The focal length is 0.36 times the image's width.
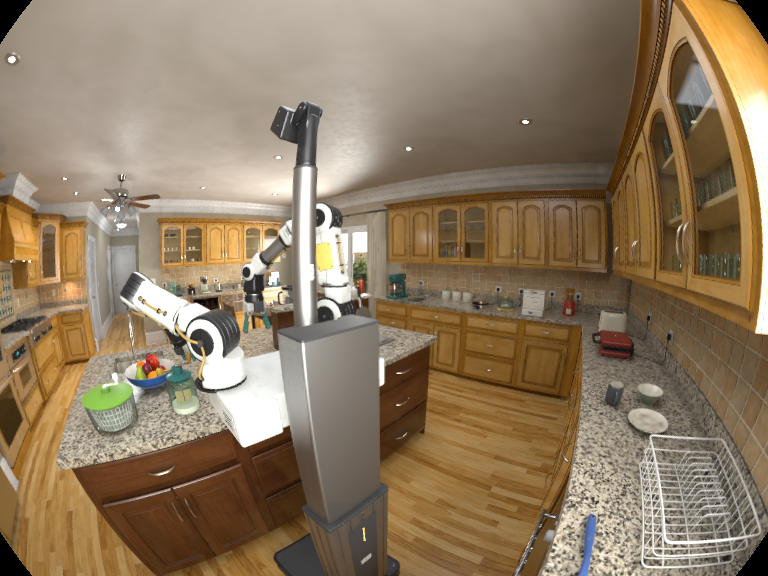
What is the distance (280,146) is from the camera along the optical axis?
2.488 metres

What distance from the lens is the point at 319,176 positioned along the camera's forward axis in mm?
3731

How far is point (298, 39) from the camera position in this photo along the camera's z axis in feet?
3.200

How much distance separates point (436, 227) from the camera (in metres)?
3.571

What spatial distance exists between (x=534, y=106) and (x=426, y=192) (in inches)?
97.37

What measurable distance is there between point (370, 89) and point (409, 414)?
2367mm

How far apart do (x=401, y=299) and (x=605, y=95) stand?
3.340 meters

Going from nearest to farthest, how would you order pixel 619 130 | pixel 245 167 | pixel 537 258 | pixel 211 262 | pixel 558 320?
pixel 619 130
pixel 558 320
pixel 537 258
pixel 245 167
pixel 211 262

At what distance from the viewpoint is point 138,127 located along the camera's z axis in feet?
4.469

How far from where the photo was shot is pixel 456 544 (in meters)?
1.001

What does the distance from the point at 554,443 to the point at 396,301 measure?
2.621 metres

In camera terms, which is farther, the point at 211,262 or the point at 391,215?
the point at 211,262

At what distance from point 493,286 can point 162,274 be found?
5626 mm

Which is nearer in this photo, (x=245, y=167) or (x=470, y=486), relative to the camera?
(x=470, y=486)

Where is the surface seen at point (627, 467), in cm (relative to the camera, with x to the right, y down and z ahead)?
(75.3, 55.5, 47.2)

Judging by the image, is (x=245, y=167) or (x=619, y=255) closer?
(x=619, y=255)

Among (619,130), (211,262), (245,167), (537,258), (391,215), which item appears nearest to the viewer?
(619,130)

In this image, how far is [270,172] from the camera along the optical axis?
3.332 meters

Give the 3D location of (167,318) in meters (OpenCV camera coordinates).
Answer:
(-0.468, 0.066, 0.461)

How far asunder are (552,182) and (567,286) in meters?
1.293

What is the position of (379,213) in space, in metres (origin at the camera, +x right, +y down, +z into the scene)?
(-0.076, -1.255, 4.502)

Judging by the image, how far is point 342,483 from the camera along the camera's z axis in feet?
1.647

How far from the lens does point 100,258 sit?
4.008 meters
